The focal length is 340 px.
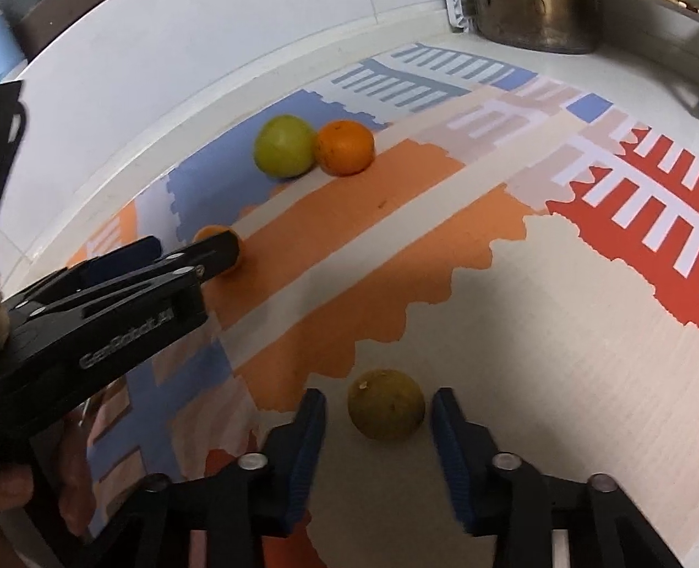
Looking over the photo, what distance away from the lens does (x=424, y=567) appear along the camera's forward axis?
0.087m

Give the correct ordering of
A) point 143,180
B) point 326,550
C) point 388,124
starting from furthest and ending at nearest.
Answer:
point 143,180 > point 388,124 > point 326,550

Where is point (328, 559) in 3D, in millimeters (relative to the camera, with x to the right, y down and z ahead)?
(-10, 103, 97)

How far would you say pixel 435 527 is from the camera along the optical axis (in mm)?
95

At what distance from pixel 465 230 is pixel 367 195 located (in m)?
0.068

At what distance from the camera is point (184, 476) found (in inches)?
5.20

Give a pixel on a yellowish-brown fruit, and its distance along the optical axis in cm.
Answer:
(386, 404), 10.8 cm

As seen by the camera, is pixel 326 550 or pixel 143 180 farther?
pixel 143 180

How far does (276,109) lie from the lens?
348 millimetres

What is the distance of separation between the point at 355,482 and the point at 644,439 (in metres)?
0.118

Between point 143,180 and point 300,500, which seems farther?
point 143,180

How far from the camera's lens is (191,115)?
339 millimetres

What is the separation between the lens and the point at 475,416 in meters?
0.115

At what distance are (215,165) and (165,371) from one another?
8.52 inches

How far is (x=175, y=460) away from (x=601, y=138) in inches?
13.51

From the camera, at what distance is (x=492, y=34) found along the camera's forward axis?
13.68 inches

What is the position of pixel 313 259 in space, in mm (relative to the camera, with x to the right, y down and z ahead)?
(-20, -14, 187)

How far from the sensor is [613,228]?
142 mm
